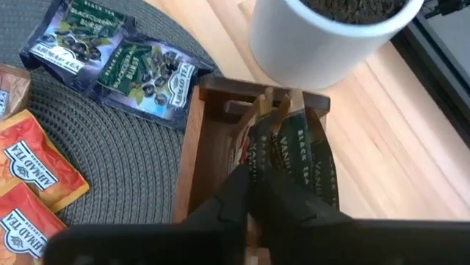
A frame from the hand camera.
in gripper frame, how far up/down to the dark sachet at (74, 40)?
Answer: 0.059 m up
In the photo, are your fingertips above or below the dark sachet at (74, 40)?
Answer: below
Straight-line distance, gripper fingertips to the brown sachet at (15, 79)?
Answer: ~0.163 m
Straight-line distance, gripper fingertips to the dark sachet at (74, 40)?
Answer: ~0.169 m
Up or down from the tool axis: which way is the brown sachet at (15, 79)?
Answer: up
